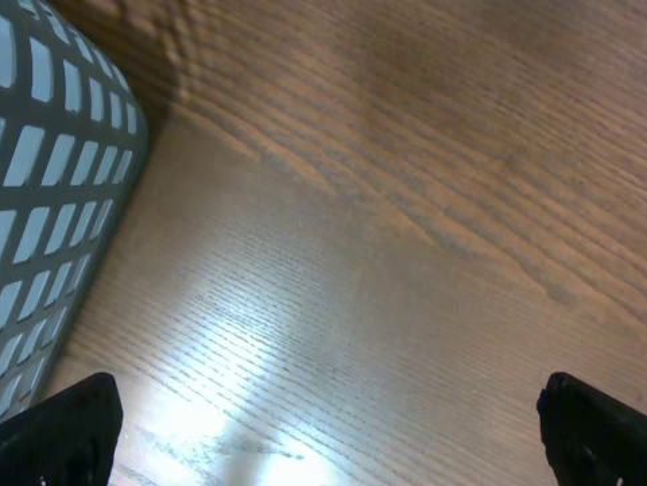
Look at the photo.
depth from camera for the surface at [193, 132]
302 mm
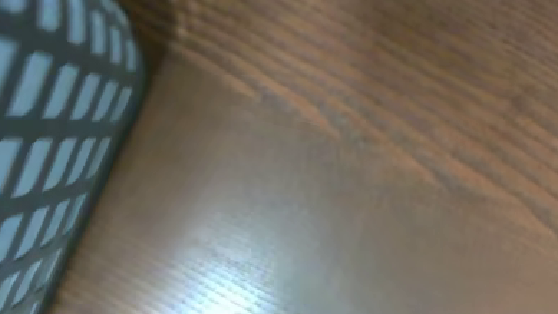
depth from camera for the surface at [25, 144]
195 mm
